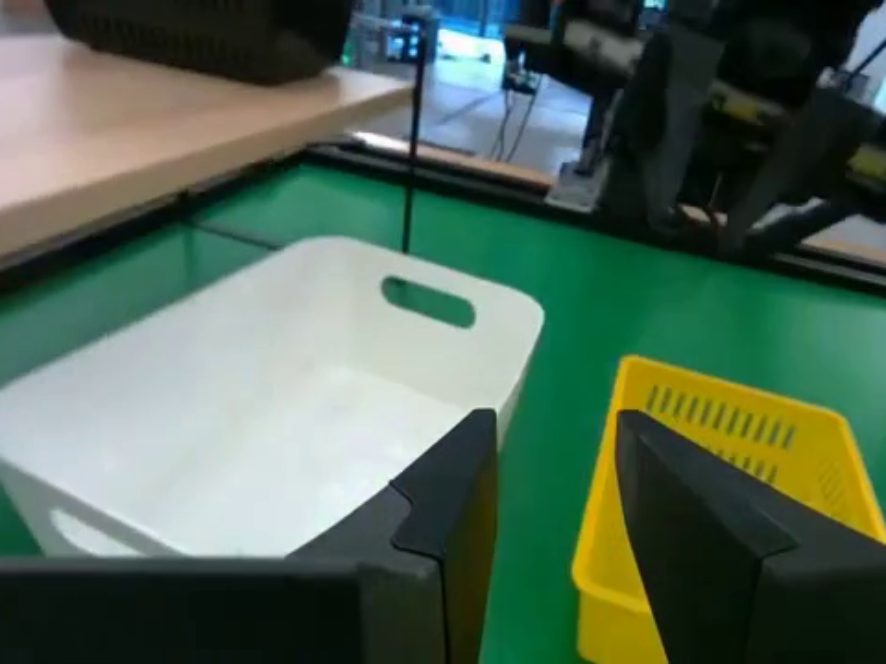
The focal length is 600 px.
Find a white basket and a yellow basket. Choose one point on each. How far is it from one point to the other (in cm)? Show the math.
White basket: at (270, 406), depth ≈ 32.8 cm
Yellow basket: at (794, 469), depth ≈ 32.6 cm
Offset across the image ≈ 29.0 cm
Depth offset = 32.8 - 32.6 = 0.2 cm
Total distance = sqrt(offset across the image^2 + depth offset^2) = sqrt(29.0^2 + 0.2^2) = 29.0 cm
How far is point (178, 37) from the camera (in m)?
0.317
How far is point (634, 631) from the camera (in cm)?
20.8
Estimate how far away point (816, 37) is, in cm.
24.5
